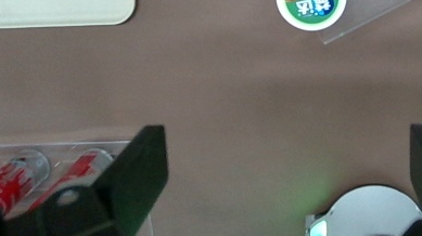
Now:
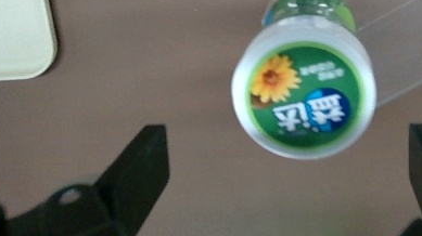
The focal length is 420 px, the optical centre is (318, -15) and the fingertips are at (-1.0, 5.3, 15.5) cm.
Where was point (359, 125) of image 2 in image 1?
[337, 12]
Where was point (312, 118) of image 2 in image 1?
[315, 8]
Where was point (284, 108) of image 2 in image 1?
[301, 2]
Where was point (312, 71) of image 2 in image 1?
out of view
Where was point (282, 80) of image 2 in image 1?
out of view
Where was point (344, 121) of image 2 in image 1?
[330, 10]
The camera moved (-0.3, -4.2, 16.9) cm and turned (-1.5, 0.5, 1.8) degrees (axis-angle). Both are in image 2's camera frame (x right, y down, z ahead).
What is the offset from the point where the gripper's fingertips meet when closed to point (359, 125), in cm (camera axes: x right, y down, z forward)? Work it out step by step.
In image 1: (337, 12)
Lens distortion: small
Without the rotation = (337, 12) rotated by (1.5, -0.5, -1.8) degrees = (334, 0)
Parallax in y = 0 - 125 = -125 px
Pixels from centre = 0 - (-15) = 15 px
Depth = (focal length * move down - pixels from centre * move ahead) / parallax = (420 * (-4.2) - 15 * 16.9) / (-125) = (-1764 - 253.5) / (-125) = -2017.5 / (-125) = 16.1 cm
Right of the camera = (x - centre x) * depth / focal length = (359 - 318) * 16.1 / 420 = 1.6 cm
Down from the camera = (y - centre y) * depth / focal length = (125 - (-15)) * 16.1 / 420 = 5.4 cm
Offset = (right, down, depth) - fingertips = (1.6, 5.4, 16.1) - (-1.0, 5.3, 15.5) = (2.6, 0.1, 0.6) cm
Between the fingers? maybe
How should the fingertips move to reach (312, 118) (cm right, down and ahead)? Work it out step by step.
In image 1: (315, 8)
Lens distortion: small
Without the rotation = (315, 8) rotated by (1.5, -0.5, -1.8) degrees = (312, -3)
Parallax in y = -3 - 118 = -121 px
Pixels from centre = -3 - (-15) = 12 px
Depth = (focal length * move down - pixels from centre * move ahead) / parallax = (420 * (-4.2) - 12 * 16.9) / (-121) = (-1764 - 202.8) / (-121) = -1966.8 / (-121) = 16.3 cm
Right of the camera = (x - centre x) * depth / focal length = (312 - 318) * 16.3 / 420 = -0.2 cm
Down from the camera = (y - centre y) * depth / focal length = (118 - (-15)) * 16.3 / 420 = 5.2 cm
Offset = (right, down, depth) - fingertips = (-0.2, 5.2, 16.3) - (-1.0, 5.3, 15.5) = (0.8, -0.1, 0.8) cm
Between the fingers? maybe
